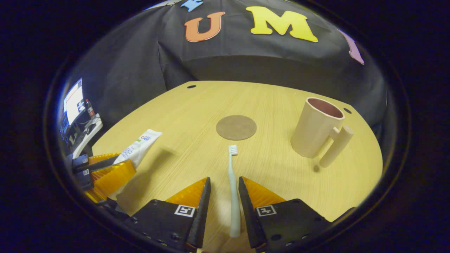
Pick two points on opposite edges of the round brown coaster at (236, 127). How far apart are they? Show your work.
Real size ≈ 9.3 cm
Edges: (216, 127), (256, 127)
Apparent size = 256 - 216 = 40 px
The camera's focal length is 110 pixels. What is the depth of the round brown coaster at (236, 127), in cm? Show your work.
Distance from the camera = focal length · real size / apparent size = 110 · 9.3 / 40 = 25.6 cm
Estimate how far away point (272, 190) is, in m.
0.13
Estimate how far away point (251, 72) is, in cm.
52.6
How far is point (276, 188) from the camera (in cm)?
13.1
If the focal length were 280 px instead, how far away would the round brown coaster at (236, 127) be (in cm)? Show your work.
Distance from the camera = focal length · real size / apparent size = 280 · 9.3 / 40 = 65.1 cm
